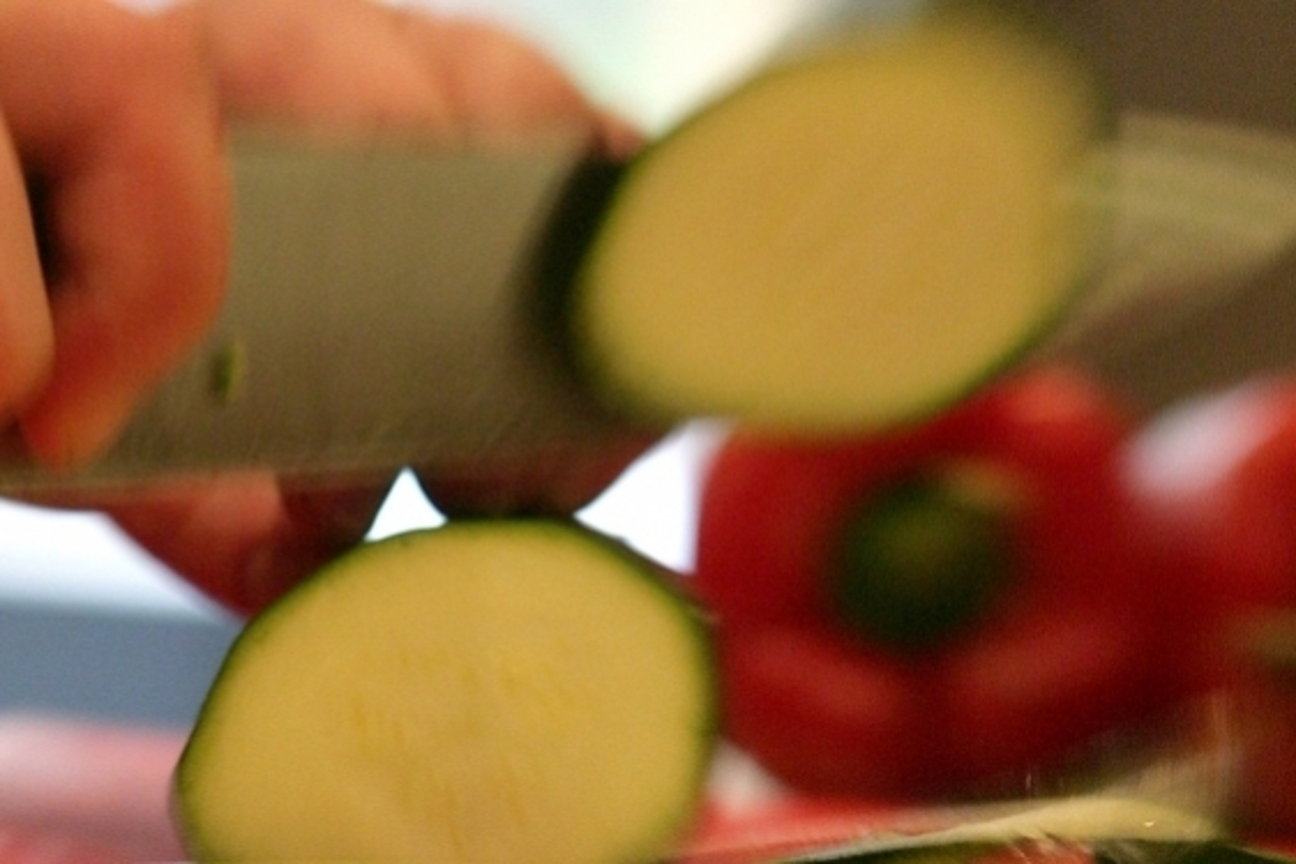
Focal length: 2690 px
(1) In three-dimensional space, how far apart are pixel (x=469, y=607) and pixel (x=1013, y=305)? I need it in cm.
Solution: My estimate is 7.9 cm.
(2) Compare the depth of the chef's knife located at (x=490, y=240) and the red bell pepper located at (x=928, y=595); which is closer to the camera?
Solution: The chef's knife sits closer.
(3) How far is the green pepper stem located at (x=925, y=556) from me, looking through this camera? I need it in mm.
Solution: The camera is 467 mm from the green pepper stem located at (x=925, y=556).
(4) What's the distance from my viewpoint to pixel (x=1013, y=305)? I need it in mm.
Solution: Somewhere near 343 mm.
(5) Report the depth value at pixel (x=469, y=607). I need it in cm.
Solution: It's roughly 33.8 cm from the lens.
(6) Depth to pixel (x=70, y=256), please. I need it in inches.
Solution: About 11.6 in.
